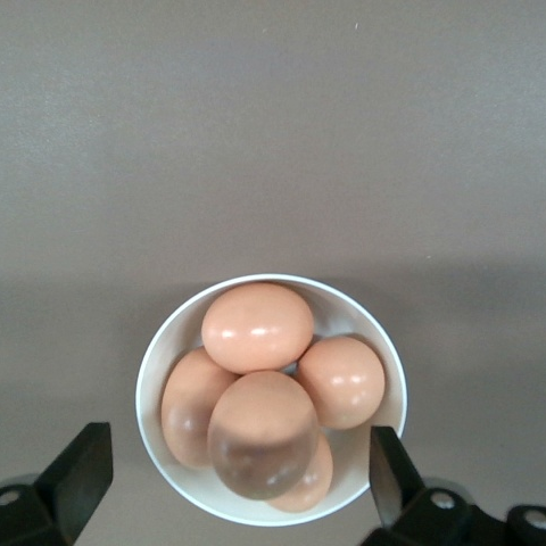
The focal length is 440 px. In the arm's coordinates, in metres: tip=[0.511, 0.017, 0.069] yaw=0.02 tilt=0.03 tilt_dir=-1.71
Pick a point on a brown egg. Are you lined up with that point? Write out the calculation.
Brown egg: pixel (259, 323)
Going straight down, the gripper lands at: (244, 434)
Gap right in the image: about 0.006 m
Gap up in the image: about 0.035 m
Image right, in the arm's axes = (cos(yaw), sin(yaw)) = (cos(0.02), sin(0.02)) = (1.000, 0.020)
Image up, in the arm's axes = (-sin(yaw), cos(yaw)) = (-0.020, 1.000)
Move = gap right * image right + gap up * image up = 0.006 * (1.000, 0.020) + 0.035 * (-0.020, 1.000) = (0.005, 0.035) m
Goal = tip + move = (0.511, 0.017) + (0.005, 0.035) = (0.516, 0.052) m
Length of the move = sqrt(0.005^2 + 0.035^2) = 0.035 m
Lined up (within 0.02 m)? 0.035 >= 0.02, so no
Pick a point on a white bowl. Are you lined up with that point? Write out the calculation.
White bowl: pixel (340, 315)
Going straight down, the gripper lands at: (244, 434)
Gap right in the image: about 0.045 m
Gap up in the image: about 0.032 m
Image right, in the arm's axes = (cos(yaw), sin(yaw)) = (cos(0.02), sin(0.02)) = (1.000, 0.020)
Image up, in the arm's axes = (-sin(yaw), cos(yaw)) = (-0.020, 1.000)
Move = gap right * image right + gap up * image up = 0.045 * (1.000, 0.020) + 0.032 * (-0.020, 1.000) = (0.044, 0.033) m
Goal = tip + move = (0.511, 0.017) + (0.044, 0.033) = (0.555, 0.050) m
Length of the move = sqrt(0.044^2 + 0.033^2) = 0.055 m
Lined up (within 0.02 m)? 0.055 >= 0.02, so no
